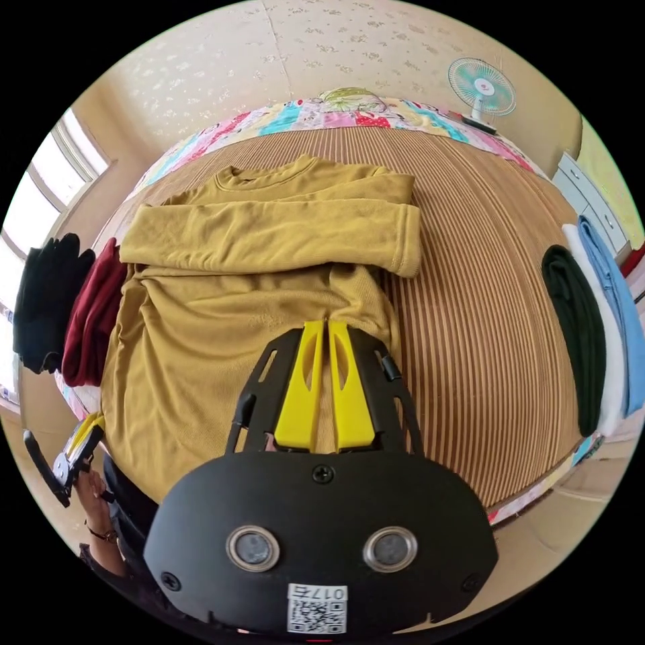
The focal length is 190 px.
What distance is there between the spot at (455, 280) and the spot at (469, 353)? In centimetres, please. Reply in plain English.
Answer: Roughly 8.3 cm.
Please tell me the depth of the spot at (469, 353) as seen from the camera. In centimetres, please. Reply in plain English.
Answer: 15.2 cm.
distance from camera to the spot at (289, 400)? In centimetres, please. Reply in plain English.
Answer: 7.4 cm from the camera.
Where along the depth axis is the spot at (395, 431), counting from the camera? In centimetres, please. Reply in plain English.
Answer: Looks like 6.1 cm.
